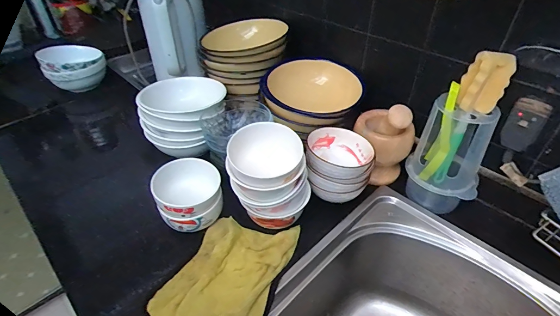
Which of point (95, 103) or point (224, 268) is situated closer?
point (224, 268)

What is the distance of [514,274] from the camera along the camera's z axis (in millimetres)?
503

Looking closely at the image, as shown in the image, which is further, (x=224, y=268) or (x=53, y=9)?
(x=53, y=9)

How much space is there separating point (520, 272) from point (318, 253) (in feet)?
1.00

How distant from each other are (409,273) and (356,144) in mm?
246

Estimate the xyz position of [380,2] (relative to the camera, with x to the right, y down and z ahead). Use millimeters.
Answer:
(177, -272, 583)

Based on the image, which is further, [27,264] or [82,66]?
[27,264]

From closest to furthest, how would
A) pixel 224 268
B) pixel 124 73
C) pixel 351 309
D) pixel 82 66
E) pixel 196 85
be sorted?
1. pixel 224 268
2. pixel 351 309
3. pixel 196 85
4. pixel 82 66
5. pixel 124 73

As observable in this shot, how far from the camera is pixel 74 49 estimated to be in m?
0.88

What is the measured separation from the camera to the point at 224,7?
78.3cm

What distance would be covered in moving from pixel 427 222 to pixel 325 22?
1.420 feet

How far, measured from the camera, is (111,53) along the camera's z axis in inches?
37.07

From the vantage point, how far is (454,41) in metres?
0.53

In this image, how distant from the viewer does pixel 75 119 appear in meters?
0.90

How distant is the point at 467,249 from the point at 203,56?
1.974 feet

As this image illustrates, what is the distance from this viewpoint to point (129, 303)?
45.3cm

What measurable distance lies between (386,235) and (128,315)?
40.3 cm

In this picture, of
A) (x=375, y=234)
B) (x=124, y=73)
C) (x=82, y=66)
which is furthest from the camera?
(x=124, y=73)

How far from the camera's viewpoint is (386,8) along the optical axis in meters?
0.59

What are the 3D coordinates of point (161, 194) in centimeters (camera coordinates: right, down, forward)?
(-19.0, 5.9, 53.4)

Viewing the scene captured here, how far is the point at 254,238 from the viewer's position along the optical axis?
1.700 feet

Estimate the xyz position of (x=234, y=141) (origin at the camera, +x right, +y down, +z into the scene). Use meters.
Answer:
(-0.068, -0.024, 0.489)

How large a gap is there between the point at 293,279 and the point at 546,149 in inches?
16.44
